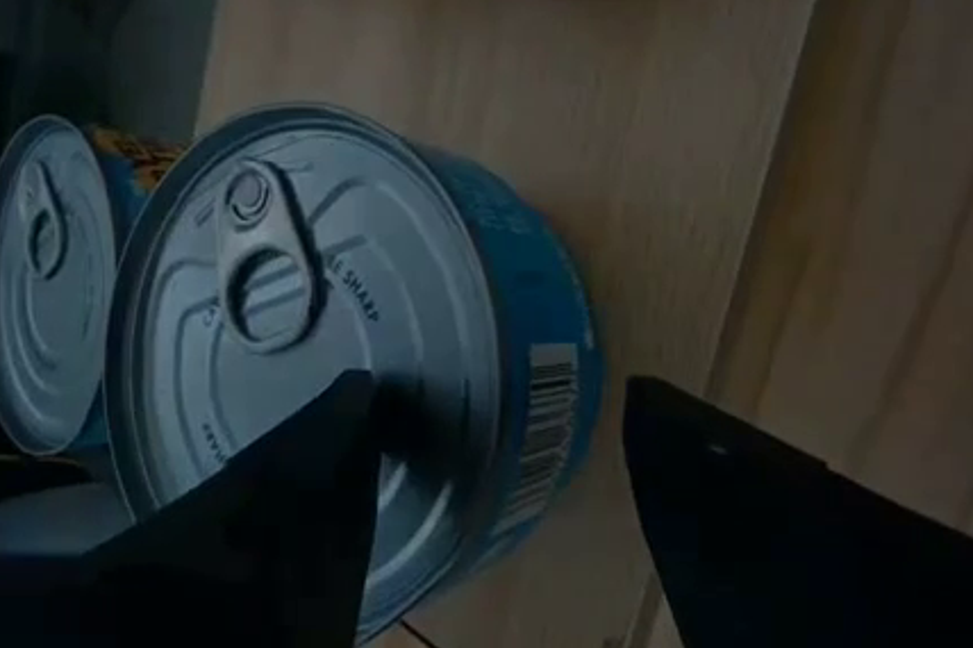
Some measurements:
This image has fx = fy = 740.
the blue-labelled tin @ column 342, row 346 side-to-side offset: 3 cm left
